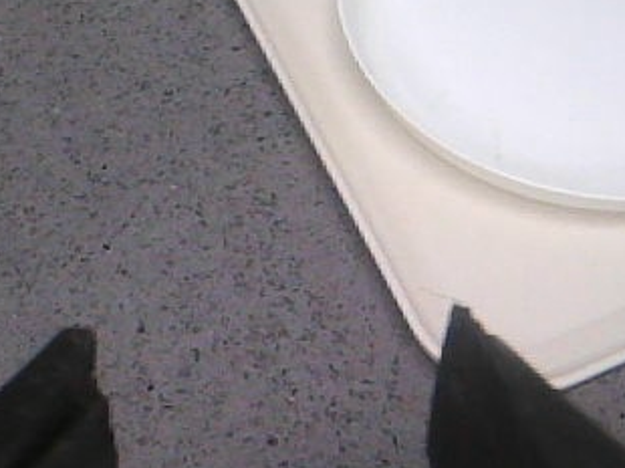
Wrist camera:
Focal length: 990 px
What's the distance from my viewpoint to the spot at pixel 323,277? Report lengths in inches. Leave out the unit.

12.4

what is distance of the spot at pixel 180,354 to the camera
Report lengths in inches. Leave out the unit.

11.9

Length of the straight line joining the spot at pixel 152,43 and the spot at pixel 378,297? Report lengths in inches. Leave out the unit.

5.3

